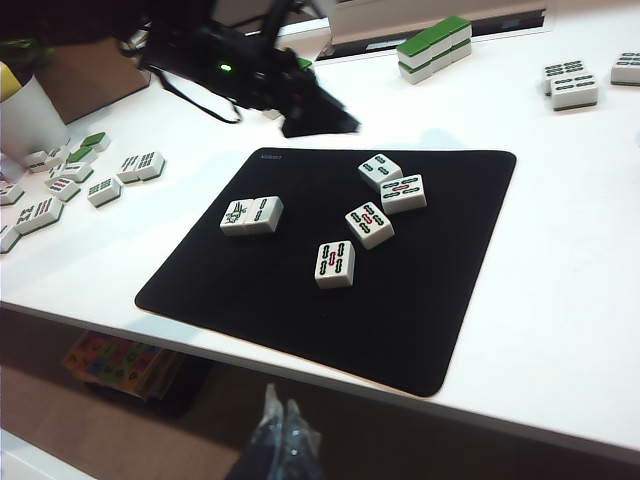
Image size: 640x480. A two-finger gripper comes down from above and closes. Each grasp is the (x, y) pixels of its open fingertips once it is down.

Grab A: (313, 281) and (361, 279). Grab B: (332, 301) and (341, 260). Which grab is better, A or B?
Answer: A

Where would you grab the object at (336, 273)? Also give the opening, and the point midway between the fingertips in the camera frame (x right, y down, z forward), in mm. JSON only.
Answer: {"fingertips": [[312, 273], [365, 266]], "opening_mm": 55, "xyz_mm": [13, 31, 450]}

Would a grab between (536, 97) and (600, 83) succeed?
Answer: Yes

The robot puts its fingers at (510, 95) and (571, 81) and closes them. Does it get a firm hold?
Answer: No

